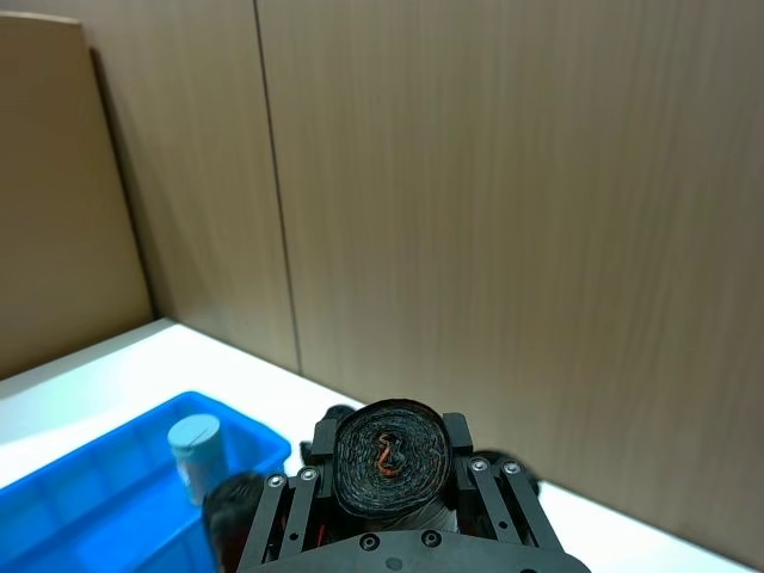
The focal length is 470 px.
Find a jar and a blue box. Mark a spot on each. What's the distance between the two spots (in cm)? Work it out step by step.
Jar: pixel (193, 453), depth: about 44.1 cm
Blue box: pixel (72, 525), depth: about 45.0 cm
Difference in the image plane: about 14.3 cm
Depth difference = 45.0 - 44.1 = 0.9 cm
Total distance = sqrt(difference in the image plane^2 + depth difference^2) = sqrt(14.3^2 + 0.9^2) = 14.3 cm
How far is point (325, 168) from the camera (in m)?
0.539
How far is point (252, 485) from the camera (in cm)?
28.2
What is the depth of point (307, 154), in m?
0.549
